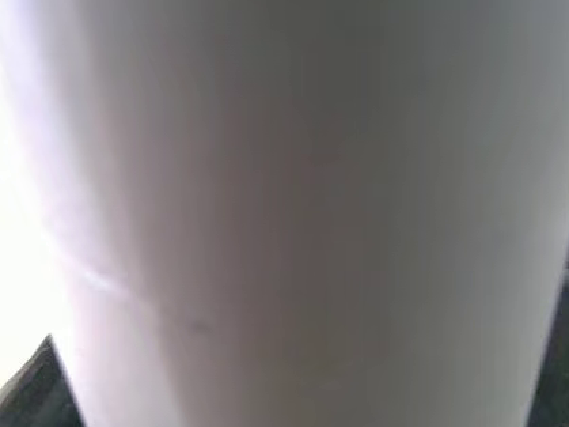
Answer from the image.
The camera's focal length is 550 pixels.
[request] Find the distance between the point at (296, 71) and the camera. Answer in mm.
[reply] Its depth is about 41 millimetres.
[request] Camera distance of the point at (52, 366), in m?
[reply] Approximately 0.07 metres.
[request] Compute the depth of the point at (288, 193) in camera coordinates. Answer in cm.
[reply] Looks like 4 centimetres.
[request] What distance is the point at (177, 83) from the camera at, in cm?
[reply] Roughly 4 centimetres.
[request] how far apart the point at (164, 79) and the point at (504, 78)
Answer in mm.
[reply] approx 31 millimetres
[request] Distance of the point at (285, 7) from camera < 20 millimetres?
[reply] no
